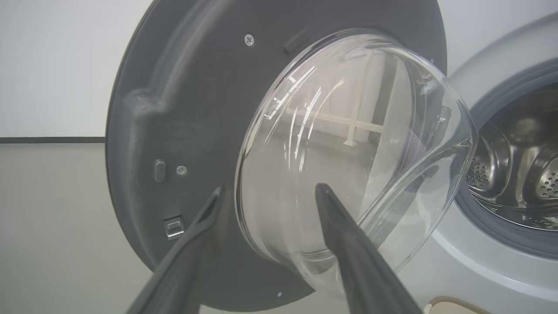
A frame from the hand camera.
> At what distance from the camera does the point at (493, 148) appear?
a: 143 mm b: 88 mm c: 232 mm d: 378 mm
d
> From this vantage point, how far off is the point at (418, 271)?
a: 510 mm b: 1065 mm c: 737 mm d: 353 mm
a
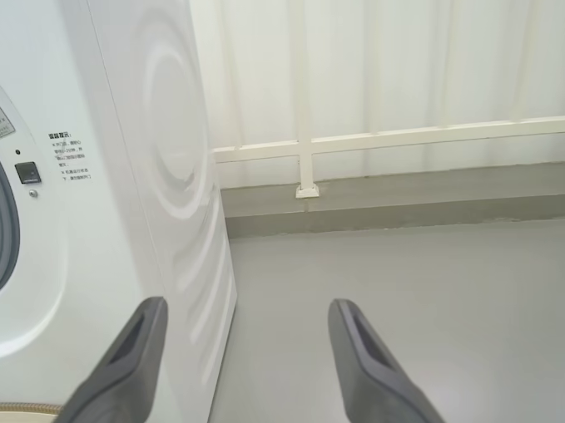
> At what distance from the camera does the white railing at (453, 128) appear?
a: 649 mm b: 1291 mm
b
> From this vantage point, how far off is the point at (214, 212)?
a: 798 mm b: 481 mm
a
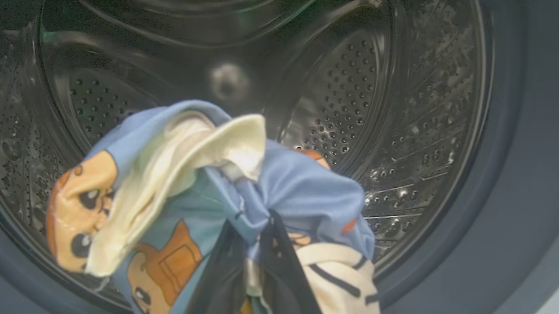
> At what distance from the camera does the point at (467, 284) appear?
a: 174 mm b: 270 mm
a
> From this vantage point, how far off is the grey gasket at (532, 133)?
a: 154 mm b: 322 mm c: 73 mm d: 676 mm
a
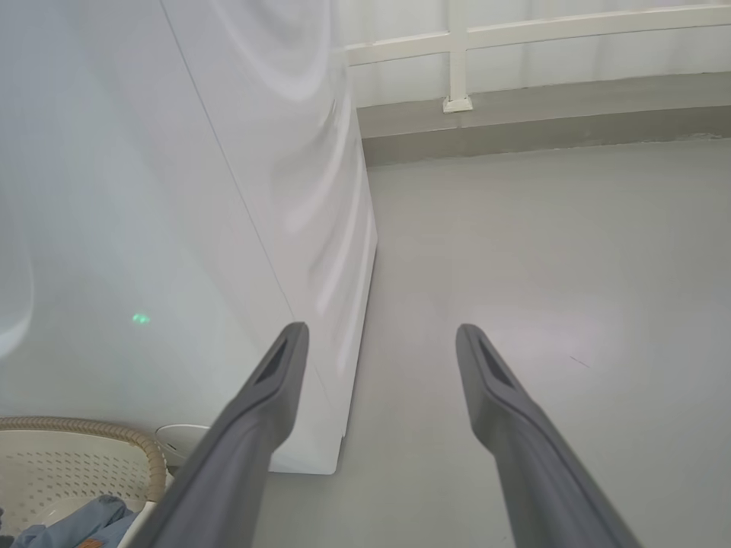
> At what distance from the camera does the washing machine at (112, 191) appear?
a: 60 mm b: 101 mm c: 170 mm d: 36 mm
c
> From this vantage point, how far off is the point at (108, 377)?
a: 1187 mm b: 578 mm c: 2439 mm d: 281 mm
d
